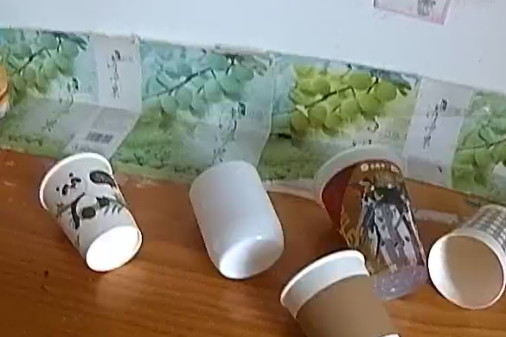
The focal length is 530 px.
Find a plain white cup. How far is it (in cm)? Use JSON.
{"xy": [235, 218], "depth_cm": 43.5}
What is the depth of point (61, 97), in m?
0.635
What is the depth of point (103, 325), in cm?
40.3
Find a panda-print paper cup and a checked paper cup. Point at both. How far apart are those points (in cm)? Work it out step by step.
Panda-print paper cup: pixel (88, 211), depth ≈ 42.1 cm
Checked paper cup: pixel (477, 254), depth ≈ 42.3 cm
Difference across the image ≈ 32.6 cm
Depth difference = 42.3 - 42.1 = 0.2 cm
Total distance = sqrt(difference across the image^2 + depth difference^2) = sqrt(32.6^2 + 0.2^2) = 32.6 cm
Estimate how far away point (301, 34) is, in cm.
52.5
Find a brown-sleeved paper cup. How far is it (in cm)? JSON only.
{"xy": [343, 317], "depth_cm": 36.1}
